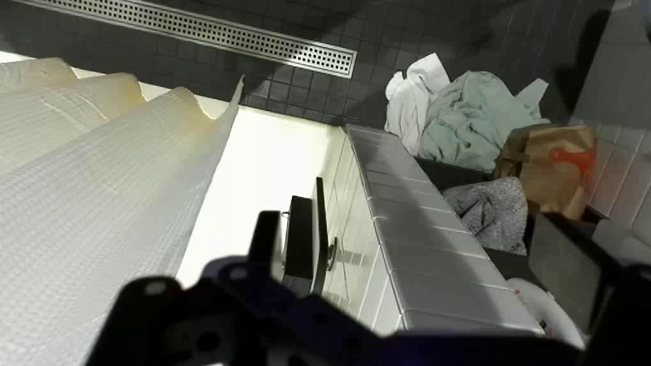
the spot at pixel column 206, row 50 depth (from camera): 48.2 in.
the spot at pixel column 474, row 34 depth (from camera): 48.2 in.
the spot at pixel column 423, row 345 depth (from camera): 3.7 in.
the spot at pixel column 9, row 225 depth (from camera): 16.3 in.
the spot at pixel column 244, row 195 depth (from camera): 52.9 in.
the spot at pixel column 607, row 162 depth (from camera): 43.3 in.
